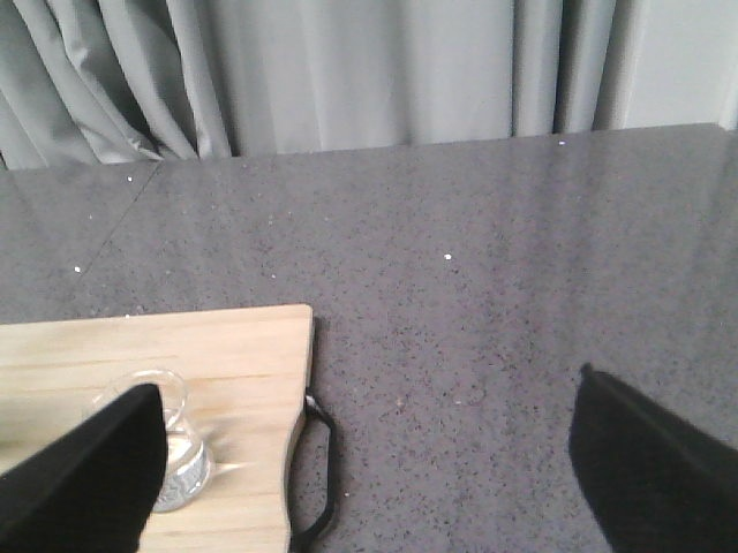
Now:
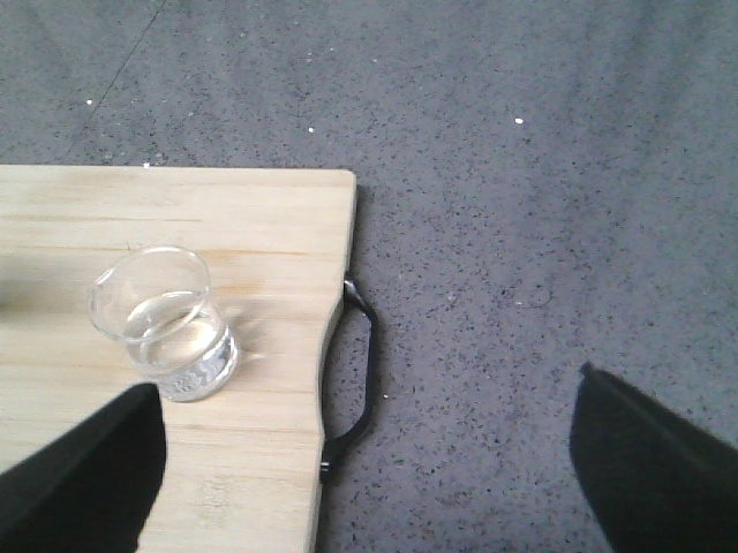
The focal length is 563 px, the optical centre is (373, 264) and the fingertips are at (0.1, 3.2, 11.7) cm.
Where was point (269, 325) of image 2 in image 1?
[238, 439]
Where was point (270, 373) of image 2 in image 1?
[240, 480]
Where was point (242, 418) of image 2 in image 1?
[215, 522]
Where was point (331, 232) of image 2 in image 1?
[292, 355]
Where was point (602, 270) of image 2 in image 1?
[525, 369]
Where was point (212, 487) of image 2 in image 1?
out of view
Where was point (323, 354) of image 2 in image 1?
[288, 459]
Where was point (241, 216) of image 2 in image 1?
[213, 349]
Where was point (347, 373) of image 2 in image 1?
[311, 477]
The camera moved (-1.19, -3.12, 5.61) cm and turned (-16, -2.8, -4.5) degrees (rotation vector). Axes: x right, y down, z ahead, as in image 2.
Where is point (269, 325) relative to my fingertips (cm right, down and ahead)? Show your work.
Same point in image 1: (238, 439)
Lens distortion: small
With the camera's turn undone = (238, 439) rotated by (16, 2.8, 4.5) degrees = (265, 266)
Shift in y = 266 − 325 = -59 px
Pixels from centre = 266 − 264 = 2 px
Depth = (focal length × move down − pixels from centre × move ahead) / shift = (563 × (-3.12) − 2 × 5.61) / (-59) = (-1756.56 − 11.22) / (-59) = -1767.78 / (-59) = 30.0 cm
Right of the camera = (x − centre x) × depth / focal length = (269 − 373) × 30.0 / 563 = -5.5 cm
Down from the camera = (y − centre y) × depth / focal length = (325 − 264) × 30.0 / 563 = 3.3 cm
From the fingertips = (right, down, depth) − fingertips = (-5.5, 3.3, 30.0) − (0.1, 3.2, 11.7) = (-5.6, 0.1, 18.3) cm
Between the fingers? no
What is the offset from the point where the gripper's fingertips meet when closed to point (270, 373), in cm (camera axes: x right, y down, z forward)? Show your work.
Same point in image 1: (240, 480)
Lens distortion: small
With the camera's turn undone = (240, 480) rotated by (16, 2.8, 4.5) degrees = (267, 303)
Shift in y = 303 − 373 = -70 px
Pixels from centre = 303 − 264 = 39 px
Depth = (focal length × move down − pixels from centre × move ahead) / shift = (563 × (-3.12) − 39 × 5.61) / (-70) = (-1756.56 − 218.79) / (-70) = -1975.35 / (-70) = 28.2 cm
Right of the camera = (x − centre x) × depth / focal length = (270 − 373) × 28.2 / 563 = -5.2 cm
Down from the camera = (y − centre y) × depth / focal length = (373 − 264) × 28.2 / 563 = 5.5 cm
From the fingertips = (right, down, depth) − fingertips = (-5.2, 5.5, 28.2) − (0.1, 3.2, 11.7) = (-5.3, 2.3, 16.5) cm
Between the fingers? no
